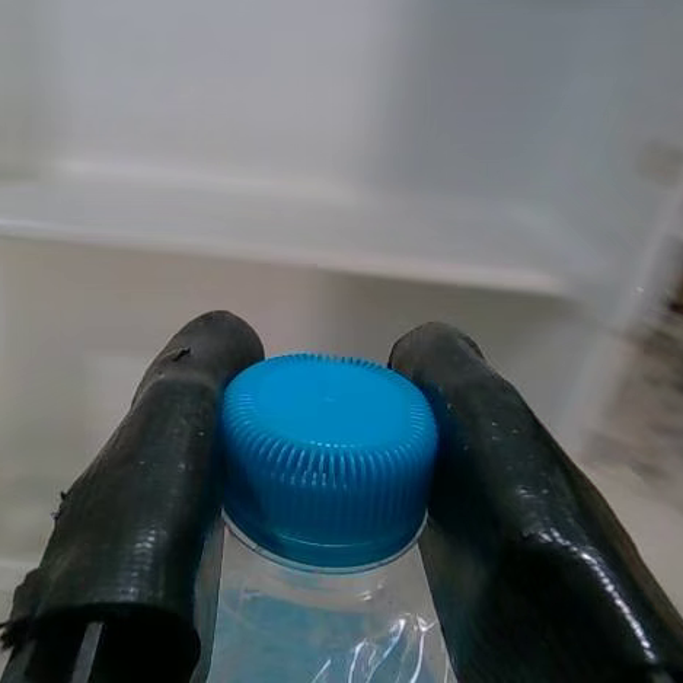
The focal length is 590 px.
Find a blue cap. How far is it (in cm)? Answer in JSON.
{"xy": [326, 436], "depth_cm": 6.9}
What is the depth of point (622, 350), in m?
0.26
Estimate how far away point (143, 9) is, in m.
0.27
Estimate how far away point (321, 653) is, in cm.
9.0
